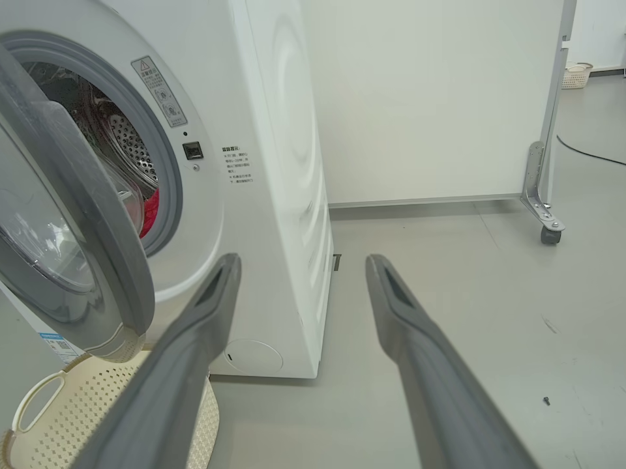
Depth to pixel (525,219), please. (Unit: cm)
91.3 centimeters.
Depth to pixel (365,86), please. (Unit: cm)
84.0 centimeters.
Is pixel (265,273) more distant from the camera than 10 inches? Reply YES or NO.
YES.
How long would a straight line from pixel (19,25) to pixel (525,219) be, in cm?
109.0 centimeters.
